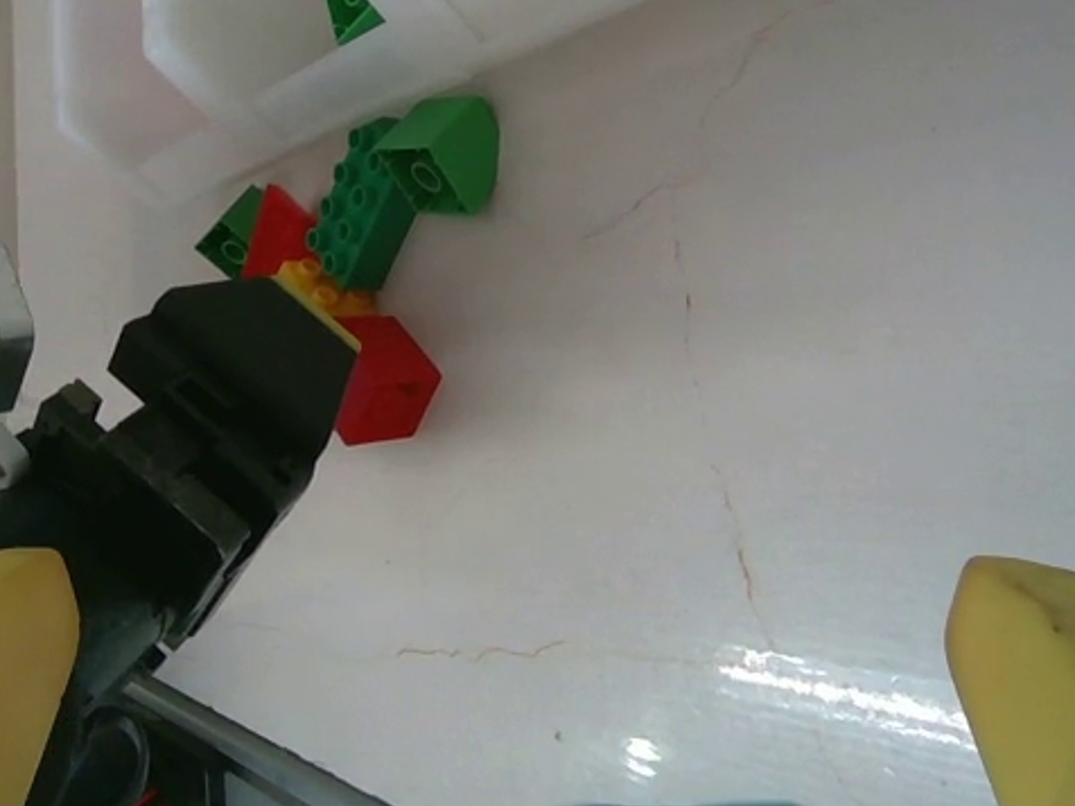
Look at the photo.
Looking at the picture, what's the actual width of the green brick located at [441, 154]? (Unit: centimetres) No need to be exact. It measures about 4 centimetres.
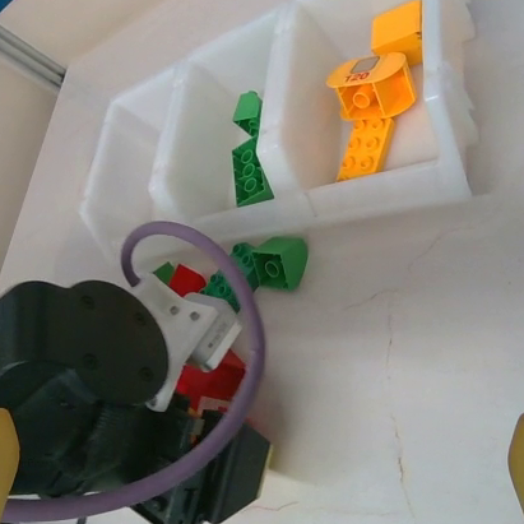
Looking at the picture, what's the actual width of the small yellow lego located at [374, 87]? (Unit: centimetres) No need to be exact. It measures about 5 centimetres.
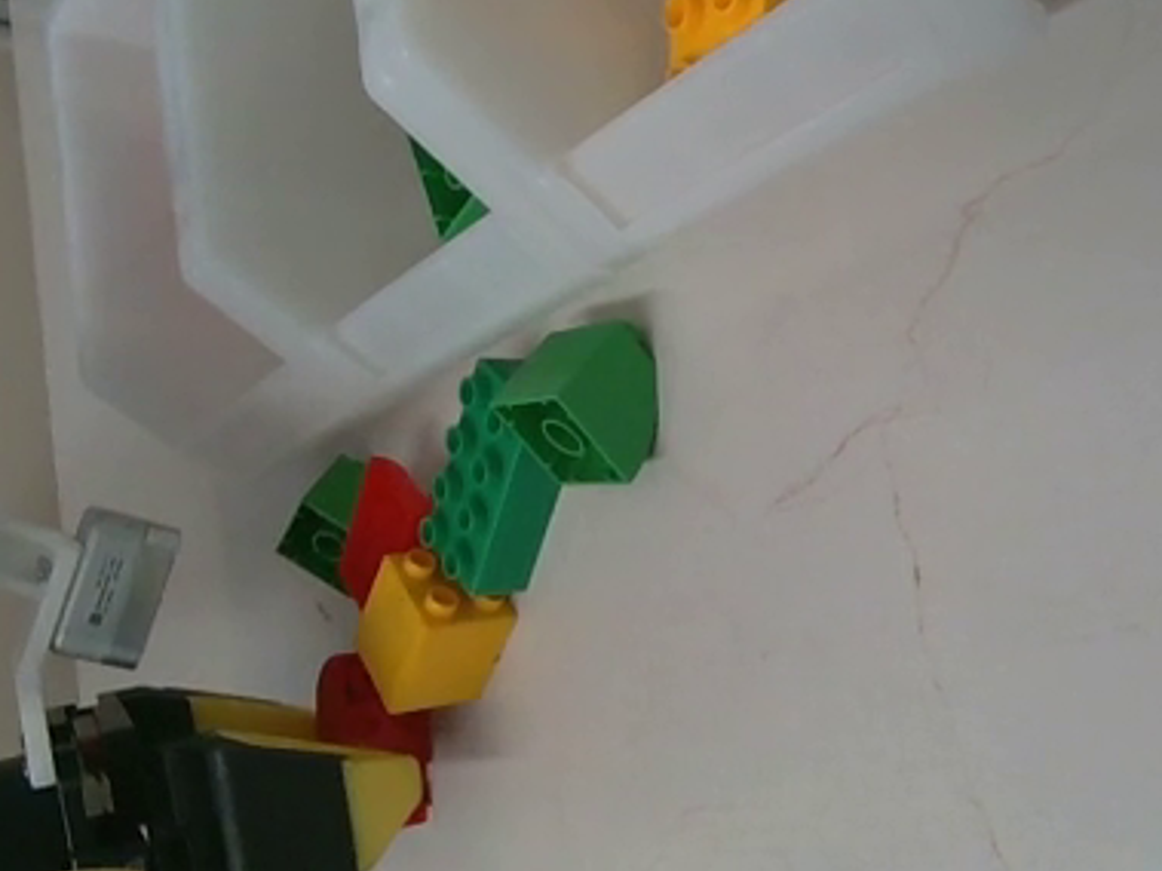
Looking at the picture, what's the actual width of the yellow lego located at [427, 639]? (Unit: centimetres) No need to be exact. It measures about 4 centimetres.
